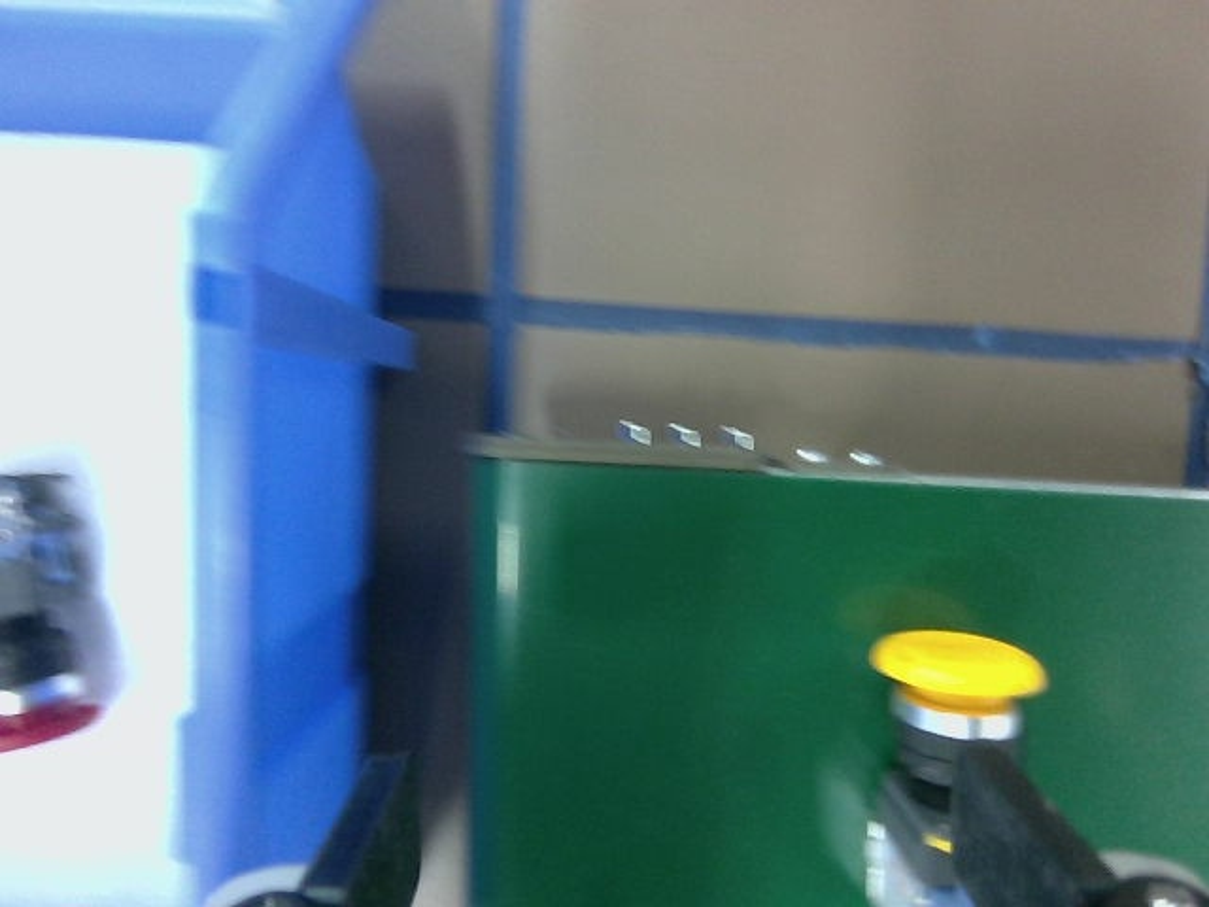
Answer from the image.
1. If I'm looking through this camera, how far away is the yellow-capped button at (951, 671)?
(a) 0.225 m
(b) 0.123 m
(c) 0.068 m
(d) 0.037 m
(a) 0.225 m
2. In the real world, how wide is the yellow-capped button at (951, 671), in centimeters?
2.1 cm.
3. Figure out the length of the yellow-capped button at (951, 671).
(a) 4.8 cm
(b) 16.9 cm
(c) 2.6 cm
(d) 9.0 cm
(a) 4.8 cm
